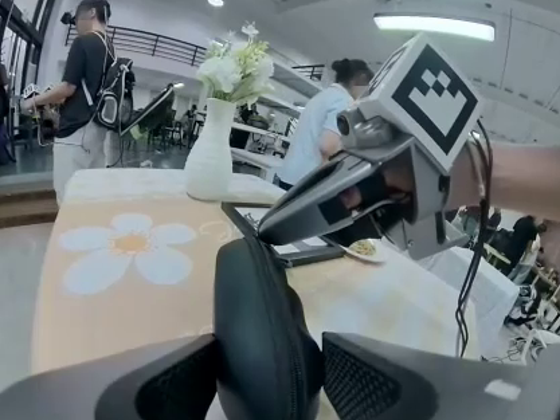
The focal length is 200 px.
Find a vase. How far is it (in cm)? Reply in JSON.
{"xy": [207, 168], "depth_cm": 37.5}
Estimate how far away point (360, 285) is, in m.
0.278
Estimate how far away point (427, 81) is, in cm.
8.2
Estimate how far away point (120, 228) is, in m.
0.245
